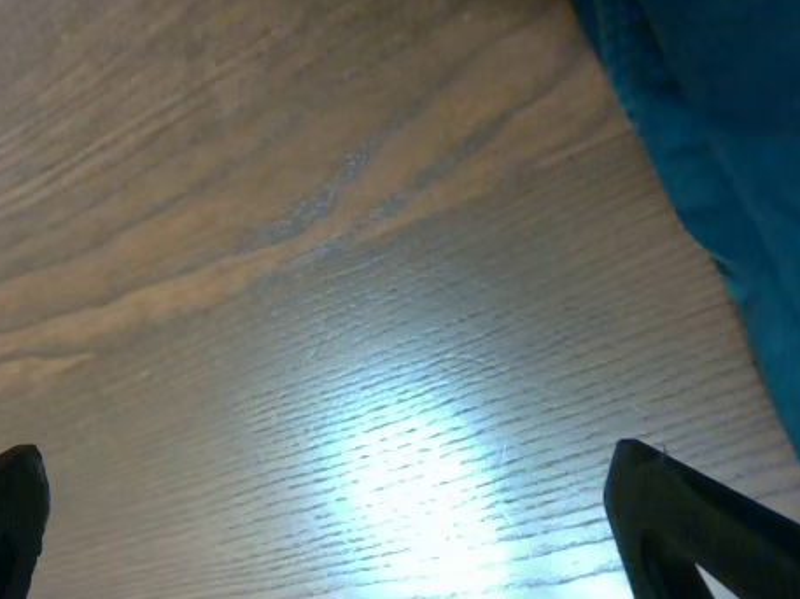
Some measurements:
Forward gap along the gripper's pointing direction between gripper tips and the blue garment at x=741, y=49? Roughly is fine.
approx. 0.11 m
Lateral shift needed to align the end effector with the blue garment at x=741, y=49? Roughly is fine.
right by 0.13 m
